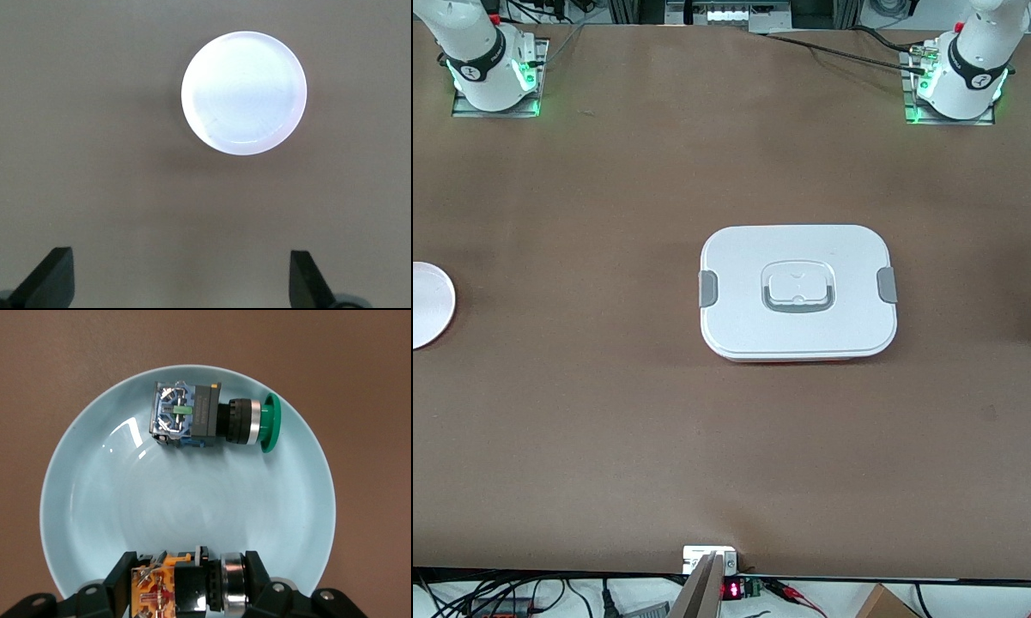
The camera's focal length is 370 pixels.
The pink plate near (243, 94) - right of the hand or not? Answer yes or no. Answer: yes
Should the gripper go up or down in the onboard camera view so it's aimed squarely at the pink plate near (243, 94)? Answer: up
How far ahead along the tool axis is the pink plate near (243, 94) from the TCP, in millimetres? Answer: 402 millimeters
